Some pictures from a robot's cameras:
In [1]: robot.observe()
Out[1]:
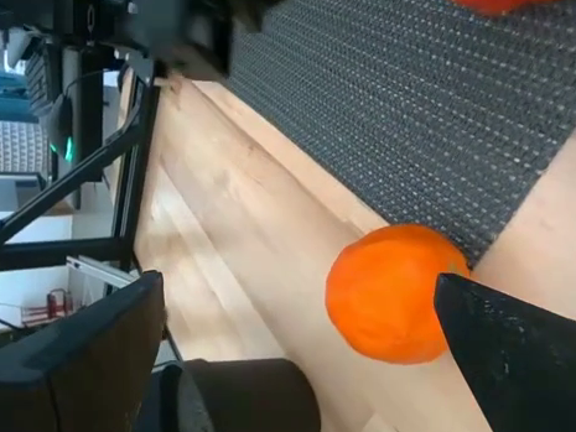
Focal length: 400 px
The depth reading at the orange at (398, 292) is 18.6 cm.
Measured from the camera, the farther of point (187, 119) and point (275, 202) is point (187, 119).
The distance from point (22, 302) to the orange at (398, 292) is 520.7 cm.
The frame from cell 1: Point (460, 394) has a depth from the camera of 22.9 cm.
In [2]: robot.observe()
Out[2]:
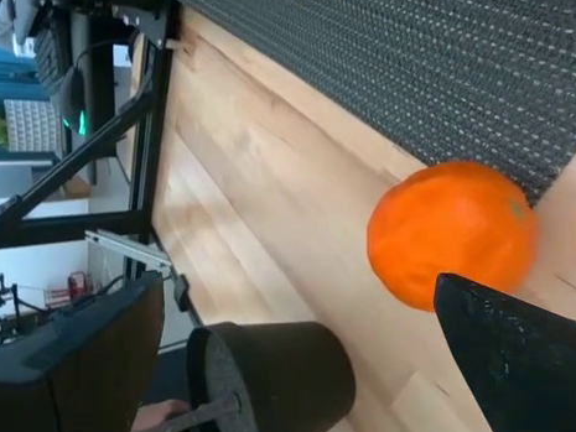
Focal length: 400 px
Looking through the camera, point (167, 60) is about 54.6 cm away.
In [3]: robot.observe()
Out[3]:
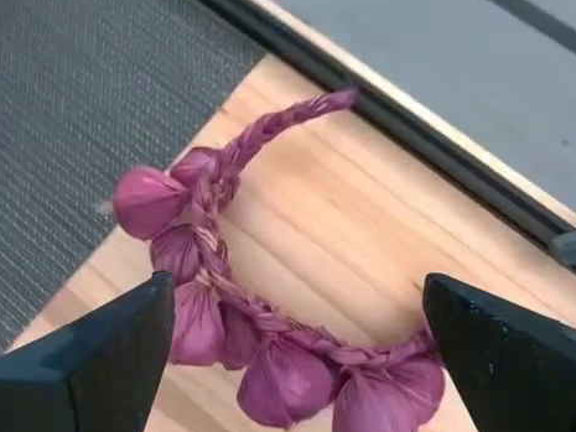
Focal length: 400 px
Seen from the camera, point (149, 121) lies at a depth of 32.5 cm.
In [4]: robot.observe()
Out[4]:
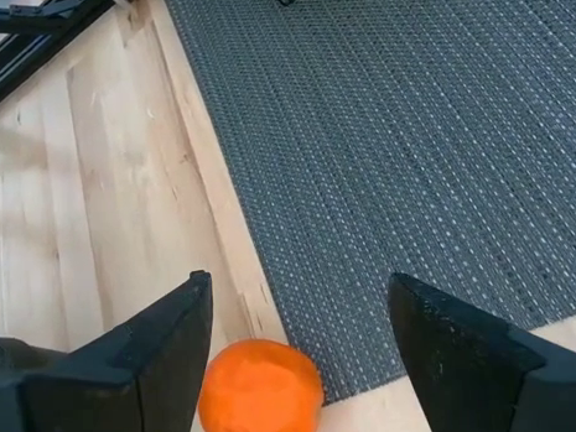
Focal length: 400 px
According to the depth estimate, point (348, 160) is 29.9 cm from the camera.
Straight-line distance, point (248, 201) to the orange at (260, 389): 15.3 cm.
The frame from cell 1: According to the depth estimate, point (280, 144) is 35.1 cm from the camera.
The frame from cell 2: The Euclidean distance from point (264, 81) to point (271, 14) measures 5.7 cm.
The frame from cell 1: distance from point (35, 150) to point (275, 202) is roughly 93.2 cm
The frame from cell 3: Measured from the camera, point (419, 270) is 31.0 cm away.
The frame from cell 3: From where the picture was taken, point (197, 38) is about 34.2 cm away.
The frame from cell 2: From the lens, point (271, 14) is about 35.5 cm away.
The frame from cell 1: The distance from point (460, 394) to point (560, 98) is 16.2 cm.
